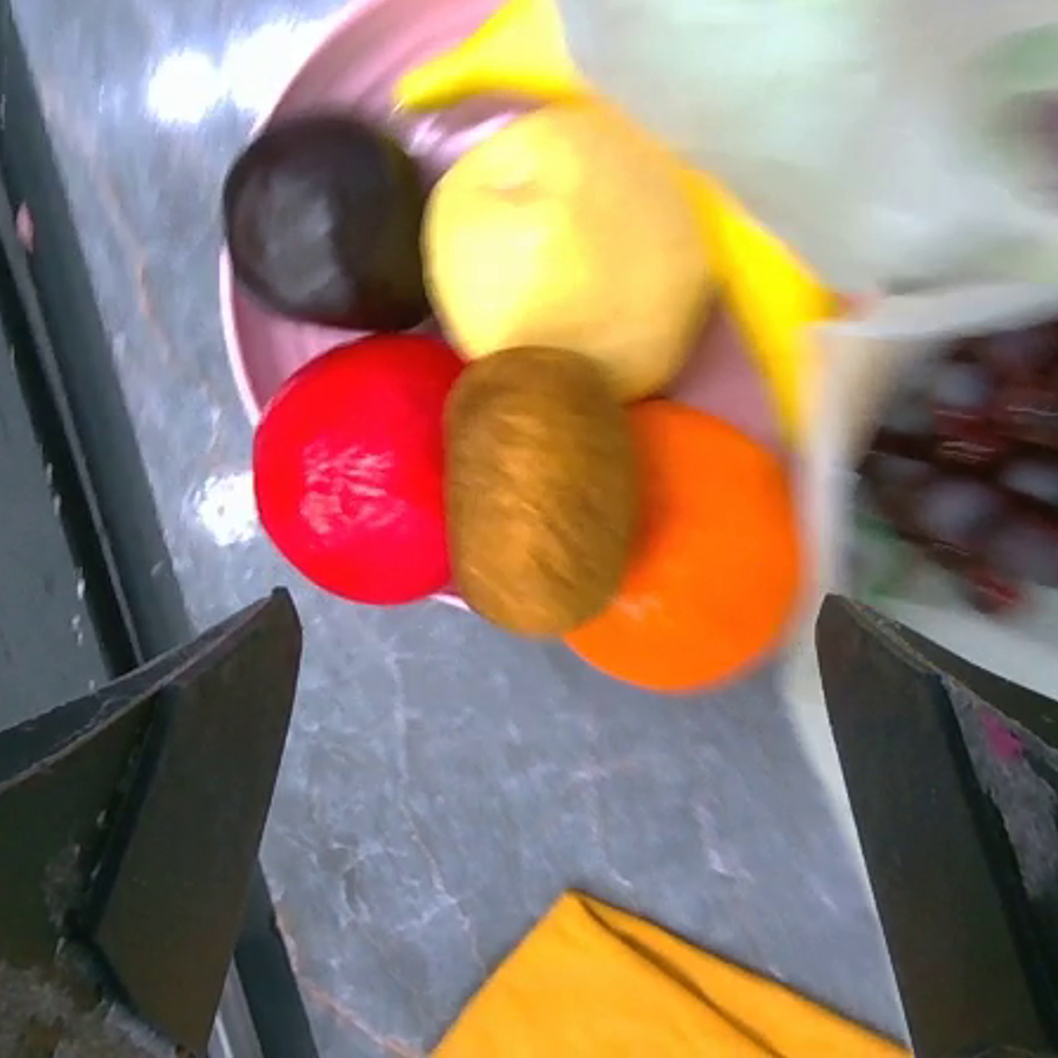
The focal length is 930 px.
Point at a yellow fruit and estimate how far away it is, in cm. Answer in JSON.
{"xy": [560, 232], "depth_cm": 22.1}
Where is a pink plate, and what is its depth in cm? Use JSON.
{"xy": [414, 12], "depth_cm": 26.0}
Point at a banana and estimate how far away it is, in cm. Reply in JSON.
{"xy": [513, 55], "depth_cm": 25.3}
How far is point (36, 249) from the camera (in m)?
0.32
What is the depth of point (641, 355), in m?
0.24
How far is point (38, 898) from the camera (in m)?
0.08
